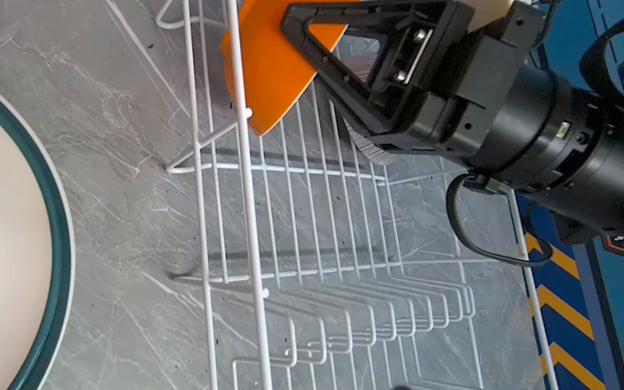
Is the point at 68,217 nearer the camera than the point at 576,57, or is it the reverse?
the point at 68,217
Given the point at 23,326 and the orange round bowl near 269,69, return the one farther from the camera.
the orange round bowl near 269,69
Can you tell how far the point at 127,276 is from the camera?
253 mm
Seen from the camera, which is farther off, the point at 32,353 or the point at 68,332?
the point at 68,332
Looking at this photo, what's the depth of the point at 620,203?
256 mm
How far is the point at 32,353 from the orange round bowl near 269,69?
194 mm
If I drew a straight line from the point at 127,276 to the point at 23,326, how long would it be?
84 mm
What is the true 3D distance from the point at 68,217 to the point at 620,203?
275 mm
